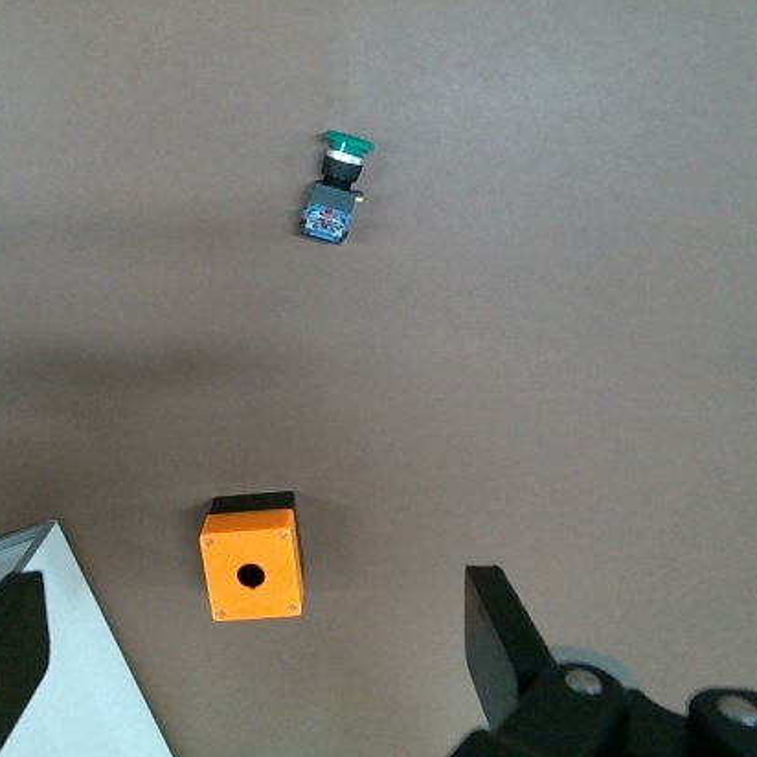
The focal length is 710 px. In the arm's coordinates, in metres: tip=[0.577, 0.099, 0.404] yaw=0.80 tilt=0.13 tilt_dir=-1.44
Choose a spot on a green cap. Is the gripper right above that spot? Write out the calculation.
Green cap: at (346, 144)
Spot straight below the gripper: (325, 287)
Error right in the image ≈ 0.019 m
Error up in the image ≈ 0.109 m
Image right, in the arm's axes = (cos(yaw), sin(yaw)) = (cos(0.80), sin(0.80)) = (0.697, 0.717)
Image up, in the arm's axes = (-sin(yaw), cos(yaw)) = (-0.717, 0.697)
Move = error right × image right + error up × image up = 0.019 × (0.697, 0.717) + 0.109 × (-0.717, 0.697) = (-0.065, 0.090) m
Target = tip + move = (0.577, 0.099) + (-0.065, 0.090) = (0.512, 0.189) m
Distance to move = √((-0.065)² + 0.090²) = 0.111 m
Lined up (within 0.02 m)? 0.111 ≥ 0.02, so no
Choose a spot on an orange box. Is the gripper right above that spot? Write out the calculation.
Orange box: at (252, 563)
Spot straight below the gripper: (325, 287)
Error right in the image ≈ -0.055 m
Error up in the image ≈ -0.209 m
Image right, in the arm's axes = (cos(yaw), sin(yaw)) = (cos(0.80), sin(0.80)) = (0.697, 0.717)
Image up, in the arm's axes = (-sin(yaw), cos(yaw)) = (-0.717, 0.697)
Move = error right × image right + error up × image up = -0.055 × (0.697, 0.717) + (-0.209) × (-0.717, 0.697) = (0.112, -0.185) m
Target = tip + move = (0.577, 0.099) + (0.112, -0.185) = (0.689, -0.086) m
Distance to move = √(0.112² + (-0.185)²) = 0.216 m
Lined up (within 0.02 m)? 0.216 ≥ 0.02, so no
